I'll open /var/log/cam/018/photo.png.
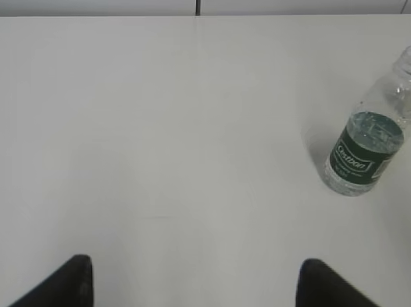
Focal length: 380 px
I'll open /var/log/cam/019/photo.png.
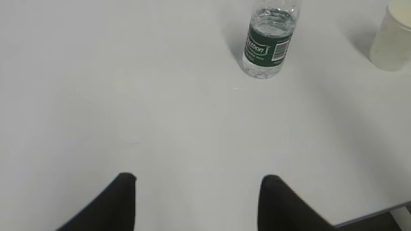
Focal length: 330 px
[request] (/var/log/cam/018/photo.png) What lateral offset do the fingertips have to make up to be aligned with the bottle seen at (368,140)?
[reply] Right by 166 millimetres.
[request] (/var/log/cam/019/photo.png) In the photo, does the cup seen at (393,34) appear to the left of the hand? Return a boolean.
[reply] False
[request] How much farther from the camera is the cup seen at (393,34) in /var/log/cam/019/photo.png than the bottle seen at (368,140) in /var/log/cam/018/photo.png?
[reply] 71 millimetres.
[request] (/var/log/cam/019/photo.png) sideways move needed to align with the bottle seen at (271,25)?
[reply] Right by 86 millimetres.
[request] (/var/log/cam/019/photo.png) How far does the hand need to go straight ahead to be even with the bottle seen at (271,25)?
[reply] 312 millimetres.
